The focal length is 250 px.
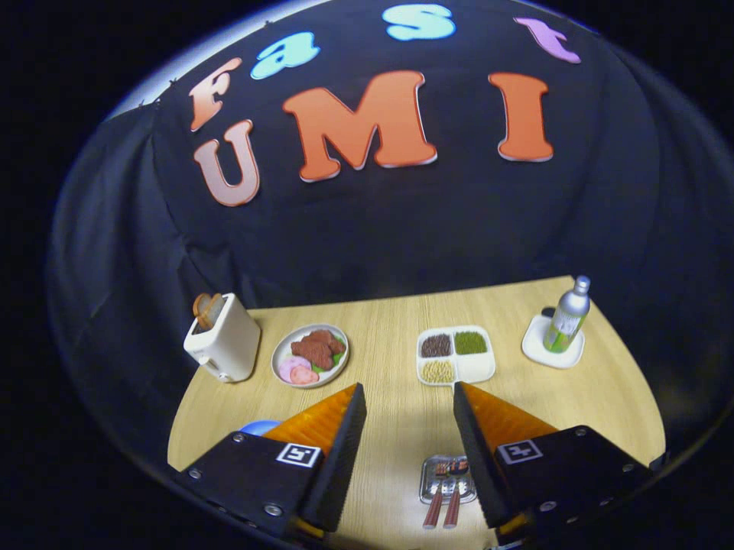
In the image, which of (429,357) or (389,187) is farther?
(389,187)

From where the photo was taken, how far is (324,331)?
1.977ft

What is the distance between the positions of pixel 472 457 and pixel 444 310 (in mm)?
552

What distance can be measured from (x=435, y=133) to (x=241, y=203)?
2.028ft

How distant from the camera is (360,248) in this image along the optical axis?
0.708m

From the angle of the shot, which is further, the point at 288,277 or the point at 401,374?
the point at 288,277

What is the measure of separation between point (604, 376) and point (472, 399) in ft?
1.535

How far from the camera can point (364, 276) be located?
0.766 meters

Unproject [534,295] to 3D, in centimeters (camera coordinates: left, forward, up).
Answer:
(-43.7, 55.0, -5.8)

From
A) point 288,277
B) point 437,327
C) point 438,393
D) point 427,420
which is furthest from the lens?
point 288,277

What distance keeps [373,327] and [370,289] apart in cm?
20.2

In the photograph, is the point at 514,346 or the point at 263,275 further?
the point at 263,275

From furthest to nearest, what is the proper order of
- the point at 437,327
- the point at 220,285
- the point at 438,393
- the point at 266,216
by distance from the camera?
the point at 220,285 → the point at 266,216 → the point at 437,327 → the point at 438,393

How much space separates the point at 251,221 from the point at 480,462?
856 mm

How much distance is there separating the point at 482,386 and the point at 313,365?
36.8cm

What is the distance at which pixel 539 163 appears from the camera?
44.2cm

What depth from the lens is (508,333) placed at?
1.559 ft

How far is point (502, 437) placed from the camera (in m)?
0.068

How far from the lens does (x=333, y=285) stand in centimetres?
81.6

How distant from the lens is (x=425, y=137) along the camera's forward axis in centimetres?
48.2

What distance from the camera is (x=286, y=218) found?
70.3 cm

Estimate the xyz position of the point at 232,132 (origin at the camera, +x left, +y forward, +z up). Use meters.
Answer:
(0.430, 0.550, 0.489)

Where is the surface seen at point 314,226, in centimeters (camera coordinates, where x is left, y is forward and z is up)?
(15.3, 69.8, 15.9)
